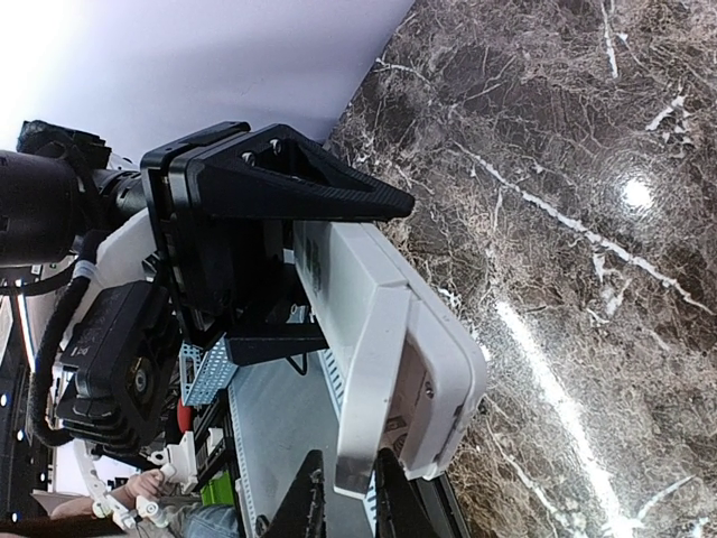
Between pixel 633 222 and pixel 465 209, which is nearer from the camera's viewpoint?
pixel 633 222

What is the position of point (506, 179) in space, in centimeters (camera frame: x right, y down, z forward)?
(13.6, -7.7, 30.3)

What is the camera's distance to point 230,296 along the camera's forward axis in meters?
0.17

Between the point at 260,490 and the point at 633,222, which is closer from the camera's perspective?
the point at 633,222

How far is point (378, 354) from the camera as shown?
0.285ft

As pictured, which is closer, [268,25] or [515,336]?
[515,336]

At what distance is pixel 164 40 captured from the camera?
448mm

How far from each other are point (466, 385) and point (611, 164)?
24.0cm

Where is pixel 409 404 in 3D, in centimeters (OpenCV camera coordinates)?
(1.5, 3.3, 9.1)

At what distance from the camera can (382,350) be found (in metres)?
0.09

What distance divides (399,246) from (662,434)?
1.008ft

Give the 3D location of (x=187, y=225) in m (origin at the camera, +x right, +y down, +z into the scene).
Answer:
(-0.062, -0.017, 0.139)

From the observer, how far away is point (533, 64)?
289 mm

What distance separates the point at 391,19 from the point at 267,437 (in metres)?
0.70

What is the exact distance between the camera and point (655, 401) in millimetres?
172

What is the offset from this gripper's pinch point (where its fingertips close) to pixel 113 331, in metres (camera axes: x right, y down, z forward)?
(-0.069, -0.034, 0.004)

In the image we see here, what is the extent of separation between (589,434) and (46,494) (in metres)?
2.90

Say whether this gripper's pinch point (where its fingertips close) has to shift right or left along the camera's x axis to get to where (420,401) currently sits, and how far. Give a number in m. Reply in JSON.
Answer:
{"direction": "right", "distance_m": 0.017}

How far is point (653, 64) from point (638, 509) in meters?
0.31

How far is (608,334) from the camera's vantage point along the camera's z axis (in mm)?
210

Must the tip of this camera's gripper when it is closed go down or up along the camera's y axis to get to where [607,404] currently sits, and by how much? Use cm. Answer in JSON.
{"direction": "down", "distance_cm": 3.5}

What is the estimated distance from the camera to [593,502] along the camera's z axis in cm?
18.6

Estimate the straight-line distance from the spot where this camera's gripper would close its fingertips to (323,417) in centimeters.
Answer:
39.4

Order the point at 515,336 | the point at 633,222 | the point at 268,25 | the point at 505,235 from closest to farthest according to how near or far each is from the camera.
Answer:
the point at 633,222 < the point at 515,336 < the point at 505,235 < the point at 268,25

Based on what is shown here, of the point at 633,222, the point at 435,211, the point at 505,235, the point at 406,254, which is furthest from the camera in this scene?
the point at 406,254

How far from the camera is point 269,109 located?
1.880 feet

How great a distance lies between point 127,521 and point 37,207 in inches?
33.82
